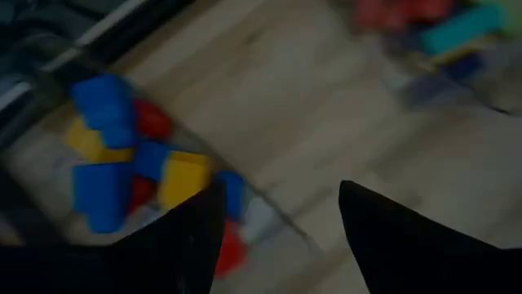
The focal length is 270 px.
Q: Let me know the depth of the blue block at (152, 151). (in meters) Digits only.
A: 0.24
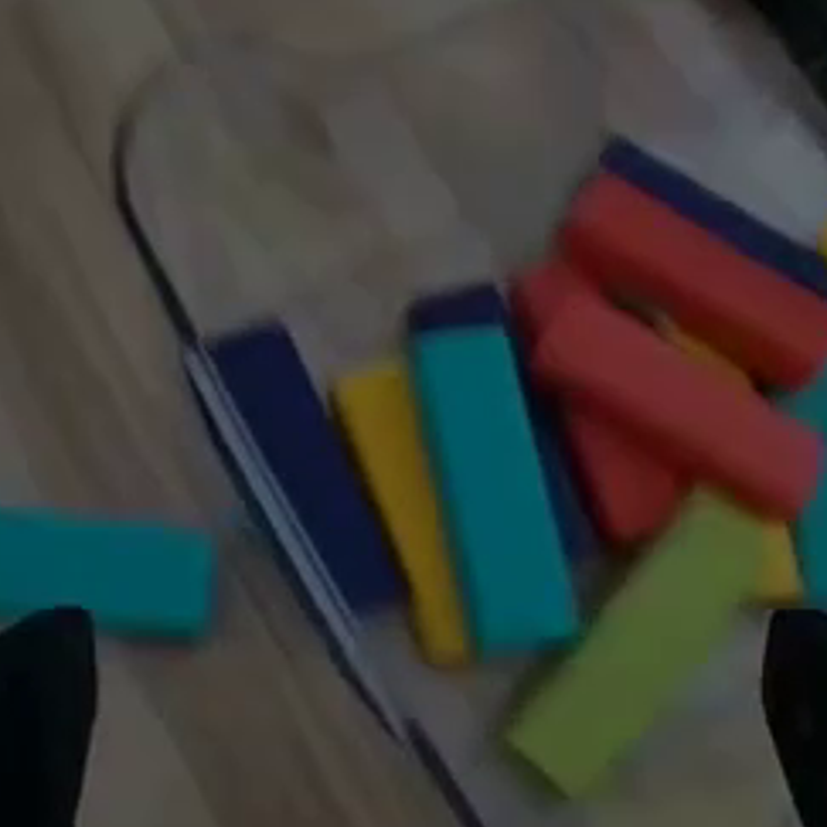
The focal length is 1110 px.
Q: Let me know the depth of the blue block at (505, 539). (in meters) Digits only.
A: 0.25
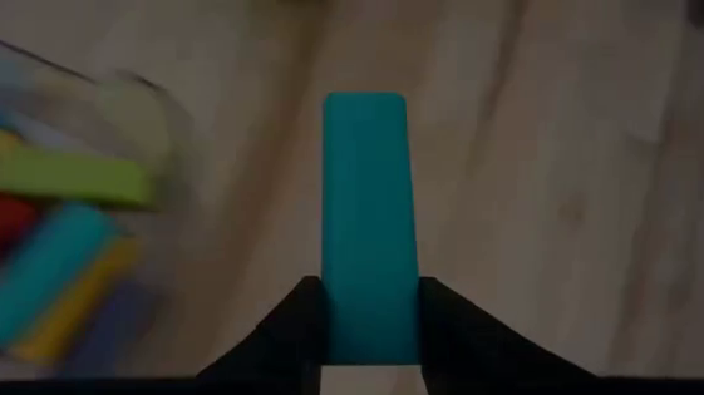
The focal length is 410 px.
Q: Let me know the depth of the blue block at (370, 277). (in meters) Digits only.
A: 0.10
